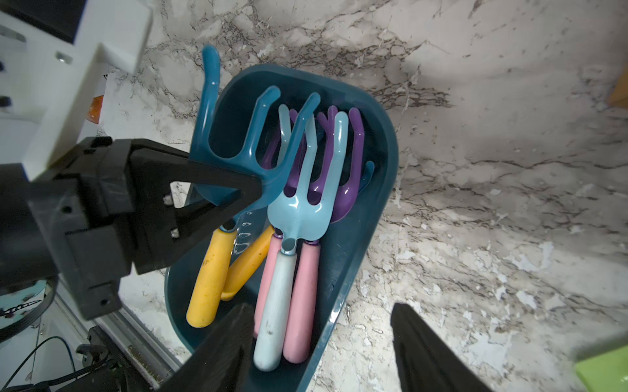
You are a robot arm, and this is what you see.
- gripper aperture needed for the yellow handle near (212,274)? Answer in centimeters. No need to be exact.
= 2
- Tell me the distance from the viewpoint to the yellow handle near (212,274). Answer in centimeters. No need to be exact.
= 18
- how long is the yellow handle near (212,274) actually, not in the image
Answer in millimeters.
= 82
